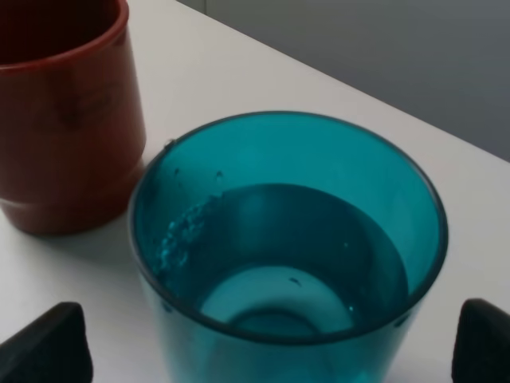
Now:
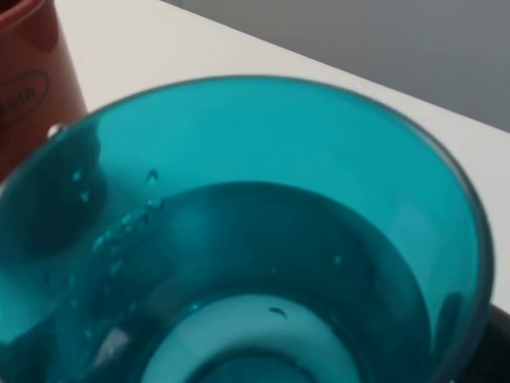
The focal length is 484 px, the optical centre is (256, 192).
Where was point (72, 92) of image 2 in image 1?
[136, 98]
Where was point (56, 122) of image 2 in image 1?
[123, 122]
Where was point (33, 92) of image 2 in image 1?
[110, 98]
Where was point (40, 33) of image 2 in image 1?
[121, 52]
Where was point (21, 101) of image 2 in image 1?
[101, 105]
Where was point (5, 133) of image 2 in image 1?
[86, 130]
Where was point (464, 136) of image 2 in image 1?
[456, 151]
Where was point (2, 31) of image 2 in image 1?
[97, 52]
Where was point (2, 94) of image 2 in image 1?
[89, 100]
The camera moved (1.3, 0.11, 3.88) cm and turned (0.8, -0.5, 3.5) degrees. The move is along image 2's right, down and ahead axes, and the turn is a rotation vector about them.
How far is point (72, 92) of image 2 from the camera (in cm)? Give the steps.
Same point in image 1: (136, 98)
Lens distortion: small
Corrected for the turn = (136, 98) rotated by (-0.8, 0.5, -3.5) degrees = (135, 113)
Parallax in x = 135 - 72 = 63 px
Pixels from centre = 135 - 256 = -121 px
Depth = (focal length * move right - pixels from centre * move ahead) / parallax = (484 * 1.3 - (-121) * 3.88) / 63 = (629.2 - (-469.48)) / 63 = 1098.68 / 63 = 17.4 cm
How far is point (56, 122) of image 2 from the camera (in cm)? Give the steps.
Same point in image 1: (123, 122)
Lens distortion: small
Corrected for the turn = (123, 122) rotated by (-0.8, 0.5, -3.5) degrees = (124, 137)
Parallax in x = 124 - 56 = 68 px
Pixels from centre = 124 - 256 = -132 px
Depth = (focal length * move right - pixels from centre * move ahead) / parallax = (484 * 1.3 - (-132) * 3.88) / 68 = (629.2 - (-512.16)) / 68 = 1141.36 / 68 = 16.8 cm
